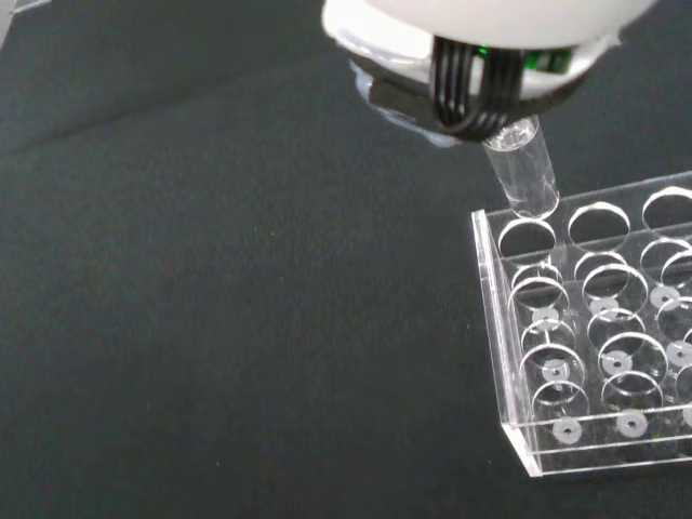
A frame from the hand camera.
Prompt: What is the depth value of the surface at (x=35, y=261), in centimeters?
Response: 41.8 cm

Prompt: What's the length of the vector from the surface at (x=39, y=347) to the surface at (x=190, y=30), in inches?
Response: 9.7 in

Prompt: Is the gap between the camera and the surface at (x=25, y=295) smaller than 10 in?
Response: No

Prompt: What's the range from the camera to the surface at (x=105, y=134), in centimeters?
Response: 45.6 cm

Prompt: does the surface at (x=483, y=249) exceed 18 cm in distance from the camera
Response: Yes

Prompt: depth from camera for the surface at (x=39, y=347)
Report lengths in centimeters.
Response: 38.1 cm

